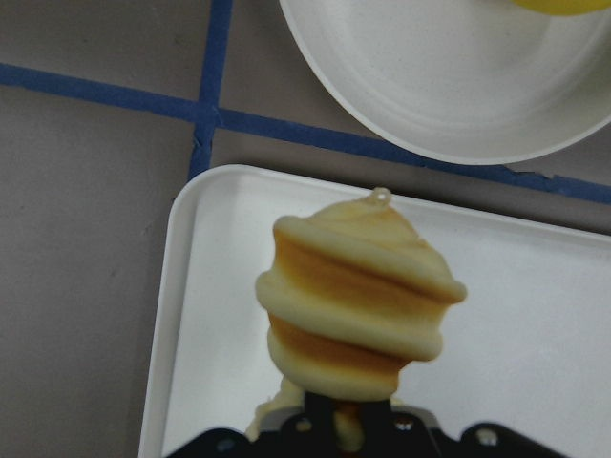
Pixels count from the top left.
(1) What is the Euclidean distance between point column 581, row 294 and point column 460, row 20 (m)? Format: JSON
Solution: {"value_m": 0.164}
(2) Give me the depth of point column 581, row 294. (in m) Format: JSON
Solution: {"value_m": 0.250}
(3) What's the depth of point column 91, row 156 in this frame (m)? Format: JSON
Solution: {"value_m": 0.221}
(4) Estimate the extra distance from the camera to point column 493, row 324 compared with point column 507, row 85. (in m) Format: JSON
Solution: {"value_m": 0.033}
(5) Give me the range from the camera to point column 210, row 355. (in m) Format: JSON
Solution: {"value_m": 0.246}
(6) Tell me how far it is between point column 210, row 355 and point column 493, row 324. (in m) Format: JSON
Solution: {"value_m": 0.160}
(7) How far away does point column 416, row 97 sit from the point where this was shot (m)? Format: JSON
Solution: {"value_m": 0.217}
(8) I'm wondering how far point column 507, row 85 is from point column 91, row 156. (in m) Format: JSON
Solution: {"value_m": 0.209}
